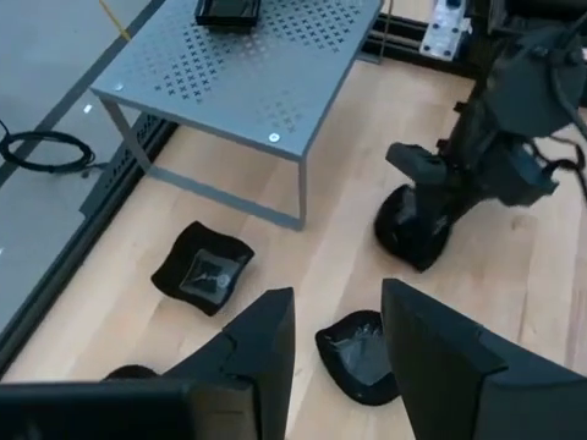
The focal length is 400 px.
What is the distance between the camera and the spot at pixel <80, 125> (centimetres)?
167.1
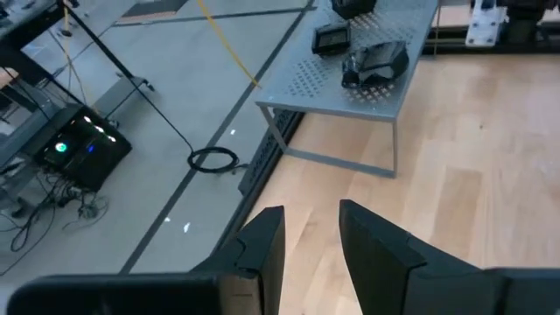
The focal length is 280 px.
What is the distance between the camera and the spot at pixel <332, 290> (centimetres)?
41.1
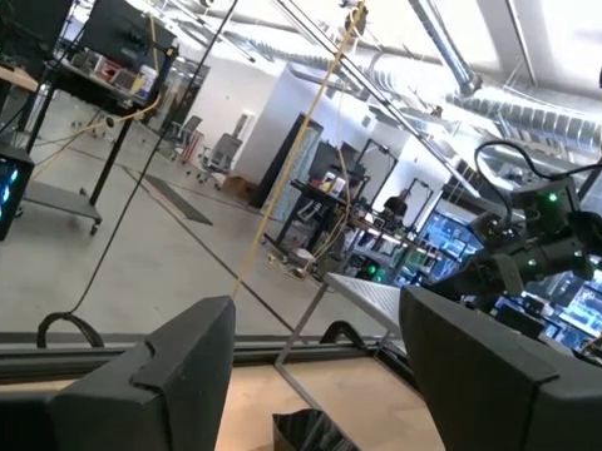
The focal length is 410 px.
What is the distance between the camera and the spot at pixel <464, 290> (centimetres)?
59.5
